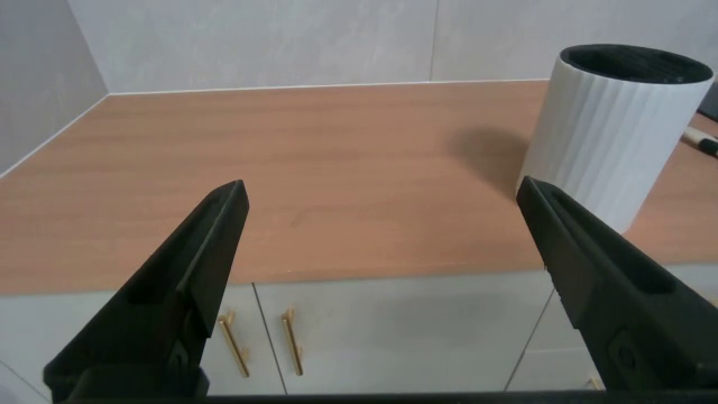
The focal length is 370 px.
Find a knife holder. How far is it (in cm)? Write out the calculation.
Position in the image: (611, 128)
Edge pixels: (548, 85), (671, 153)
Apparent size = sqrt((671 - 548)^2 + (153 - 85)^2) = 141 px
True size: about 14.6 cm
Depth = focal length * true size / apparent size = 370 * 14.6 / 141 = 38.3 cm
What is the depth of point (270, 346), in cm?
55.6
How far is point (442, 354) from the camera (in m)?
0.595
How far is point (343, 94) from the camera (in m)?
0.865
